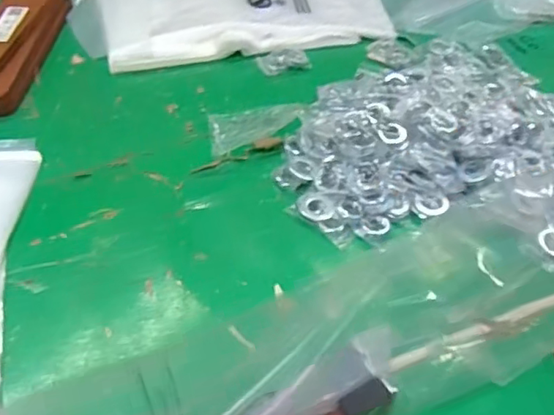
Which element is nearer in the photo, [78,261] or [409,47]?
[78,261]

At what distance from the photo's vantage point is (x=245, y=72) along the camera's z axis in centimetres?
74.1

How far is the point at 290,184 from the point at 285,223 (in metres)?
0.05

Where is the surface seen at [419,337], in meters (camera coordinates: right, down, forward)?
(0.123, 0.113, 0.506)

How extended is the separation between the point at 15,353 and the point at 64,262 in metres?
0.10

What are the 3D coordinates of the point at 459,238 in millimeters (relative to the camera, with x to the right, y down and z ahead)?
(180, 31, 584)

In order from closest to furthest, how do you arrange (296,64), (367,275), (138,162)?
1. (367,275)
2. (138,162)
3. (296,64)

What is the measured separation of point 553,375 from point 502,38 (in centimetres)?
49.3

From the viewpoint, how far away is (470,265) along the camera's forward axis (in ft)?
1.87

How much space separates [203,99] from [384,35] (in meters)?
0.27

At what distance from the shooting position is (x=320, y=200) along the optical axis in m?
0.60

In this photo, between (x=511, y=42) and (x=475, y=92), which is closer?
(x=475, y=92)

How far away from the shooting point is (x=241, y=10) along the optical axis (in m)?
0.79

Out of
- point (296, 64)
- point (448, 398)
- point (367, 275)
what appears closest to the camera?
point (448, 398)

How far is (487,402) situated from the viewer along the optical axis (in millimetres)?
468

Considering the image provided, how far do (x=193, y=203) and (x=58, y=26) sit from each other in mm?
364

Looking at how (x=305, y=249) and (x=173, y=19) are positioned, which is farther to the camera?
(x=173, y=19)

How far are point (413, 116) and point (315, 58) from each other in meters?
0.19

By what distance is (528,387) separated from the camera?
474mm

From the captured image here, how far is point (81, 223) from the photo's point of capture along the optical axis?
57.5 centimetres

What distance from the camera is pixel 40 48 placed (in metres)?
0.73

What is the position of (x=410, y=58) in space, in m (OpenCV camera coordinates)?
(0.172, -0.192, 0.766)

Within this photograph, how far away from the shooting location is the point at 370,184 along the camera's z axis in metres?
0.60
